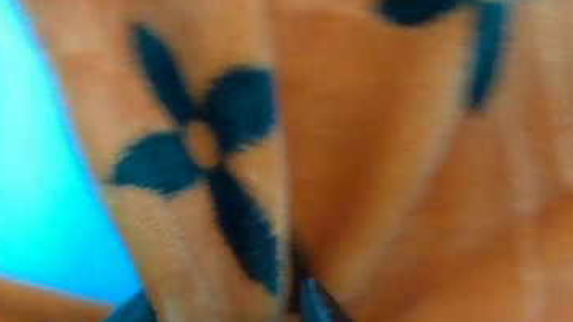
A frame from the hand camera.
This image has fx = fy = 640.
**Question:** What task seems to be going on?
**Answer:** Perhaps handling cloth, but it's unclear

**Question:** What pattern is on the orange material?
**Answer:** It has dark, four-petaled flower shapes with orange centers.

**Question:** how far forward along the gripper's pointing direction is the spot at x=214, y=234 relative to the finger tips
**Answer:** 0.8 centimeters

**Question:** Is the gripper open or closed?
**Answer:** Can't tell; the gripper isn't clearly visible

